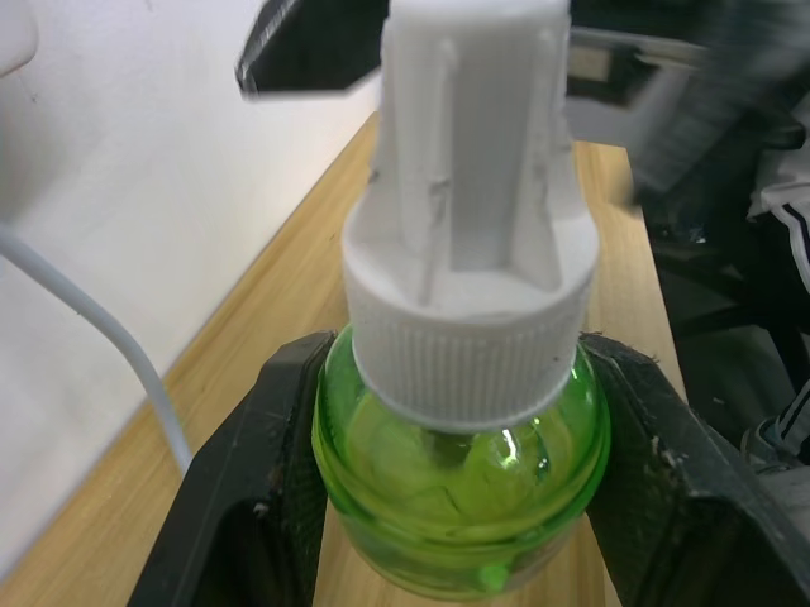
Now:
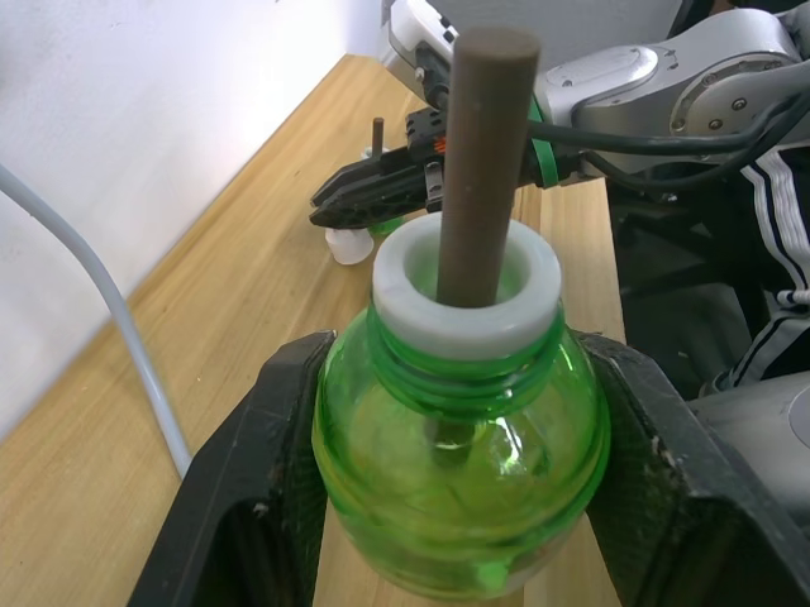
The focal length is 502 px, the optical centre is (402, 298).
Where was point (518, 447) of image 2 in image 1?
moved
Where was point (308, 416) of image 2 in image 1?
on the gripper
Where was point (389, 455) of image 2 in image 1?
moved
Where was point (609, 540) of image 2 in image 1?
on the gripper
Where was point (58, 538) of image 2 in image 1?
out of view
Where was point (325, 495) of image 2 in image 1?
on the gripper
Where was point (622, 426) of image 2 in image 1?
on the gripper
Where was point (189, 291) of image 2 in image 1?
[227, 368]
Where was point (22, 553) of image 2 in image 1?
out of view
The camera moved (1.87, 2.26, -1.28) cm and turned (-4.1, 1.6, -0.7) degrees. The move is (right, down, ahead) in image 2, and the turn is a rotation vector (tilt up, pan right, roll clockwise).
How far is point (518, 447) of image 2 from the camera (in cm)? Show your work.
Same point in image 1: it moved, so can't triangulate
Depth by eye ~ 6.5 cm
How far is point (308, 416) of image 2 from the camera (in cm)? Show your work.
Same point in image 1: it moves with the camera, so can't triangulate
Depth by eye ~ 7.0 cm
